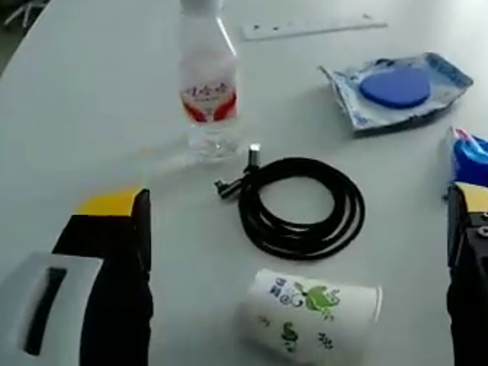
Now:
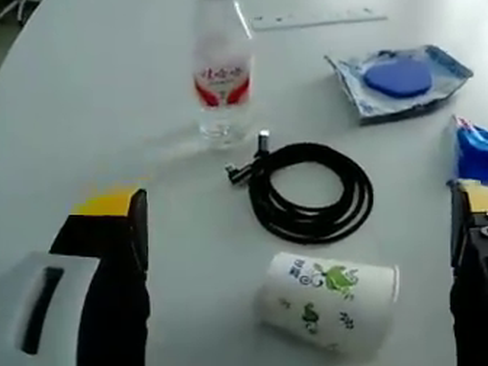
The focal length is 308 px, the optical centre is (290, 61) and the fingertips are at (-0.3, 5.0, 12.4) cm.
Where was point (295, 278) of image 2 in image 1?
[275, 297]
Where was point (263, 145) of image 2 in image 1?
[253, 160]
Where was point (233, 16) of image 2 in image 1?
[216, 33]
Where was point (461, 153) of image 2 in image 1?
[458, 166]
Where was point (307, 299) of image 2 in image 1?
[286, 319]
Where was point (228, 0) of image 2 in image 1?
[211, 17]
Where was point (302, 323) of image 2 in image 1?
[282, 341]
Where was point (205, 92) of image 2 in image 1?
[192, 108]
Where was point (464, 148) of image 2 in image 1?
[461, 162]
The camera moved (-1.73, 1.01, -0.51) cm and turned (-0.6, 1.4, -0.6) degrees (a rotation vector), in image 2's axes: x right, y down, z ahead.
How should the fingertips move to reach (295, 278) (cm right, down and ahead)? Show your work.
Match in image 1: (275, 297)
Lens distortion: too large to triangulate
Estimated depth ≈ 15.5 cm
Right of the camera ≈ 0.3 cm
Down from the camera ≈ 13.3 cm
Offset = (right, down, depth) − fingertips = (0.3, 13.3, 15.5) − (-0.3, 5.0, 12.4) = (0.6, 8.3, 3.1) cm
Between the fingers? no
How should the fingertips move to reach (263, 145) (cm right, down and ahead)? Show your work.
Match in image 1: (253, 160)
Lens distortion: small
With the camera's turn undone = (253, 160) rotated by (0.6, -1.4, 0.6) degrees = (244, 156)
Parallax in x = 244 − 263 = -19 px
Pixels from centre = 244 − 290 = -46 px
Depth = (focal length × move right − pixels from centre × move ahead) ÷ parallax = (308 × (-1.73) − (-46) × (-0.51)) ÷ (-19) = (-532.84 − 23.46) ÷ (-19) = -556.3 ÷ (-19) = 29.3 cm
Right of the camera ≈ -2.6 cm
Down from the camera ≈ 8.2 cm
Offset = (right, down, depth) − fingertips = (-2.6, 8.2, 29.3) − (-0.3, 5.0, 12.4) = (-2.3, 3.2, 16.9) cm
Between the fingers? no
